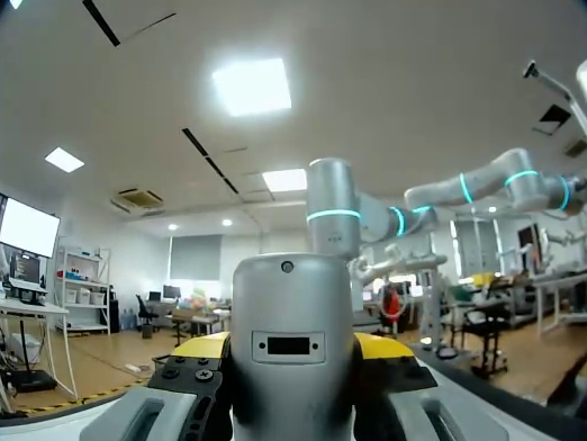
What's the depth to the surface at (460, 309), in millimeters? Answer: 2034
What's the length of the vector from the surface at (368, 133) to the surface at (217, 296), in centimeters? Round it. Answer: 429
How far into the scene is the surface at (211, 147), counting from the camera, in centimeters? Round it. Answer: 268
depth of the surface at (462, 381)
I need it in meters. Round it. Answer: 0.29
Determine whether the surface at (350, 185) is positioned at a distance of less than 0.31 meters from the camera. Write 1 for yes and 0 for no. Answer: 0
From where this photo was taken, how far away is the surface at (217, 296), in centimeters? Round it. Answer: 479
